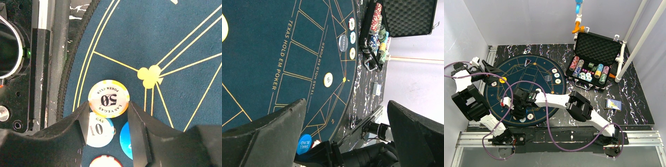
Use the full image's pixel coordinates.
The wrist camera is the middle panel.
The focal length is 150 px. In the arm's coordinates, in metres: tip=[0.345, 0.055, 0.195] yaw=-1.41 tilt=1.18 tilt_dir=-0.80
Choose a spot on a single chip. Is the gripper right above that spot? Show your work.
Single chip: pixel (328, 79)
Spot straight below the gripper: (243, 80)
Gap right in the image ≈ 0.213 m
Gap up in the image ≈ -0.055 m
Image right, in the arm's axes = (cos(yaw), sin(yaw)) = (cos(-1.41), sin(-1.41)) = (0.160, -0.987)
Image up, in the arm's axes = (-sin(yaw), cos(yaw)) = (0.987, 0.160)
Move = gap right × image right + gap up × image up = 0.213 × (0.160, -0.987) + (-0.055) × (0.987, 0.160) = (-0.020, -0.219) m
Target = tip + move = (0.345, 0.055) + (-0.020, -0.219) = (0.325, -0.164) m
Length of the move = √((-0.020)² + (-0.219)²) = 0.220 m
Lined up (within 0.02 m)? 0.220 ≥ 0.02, so no
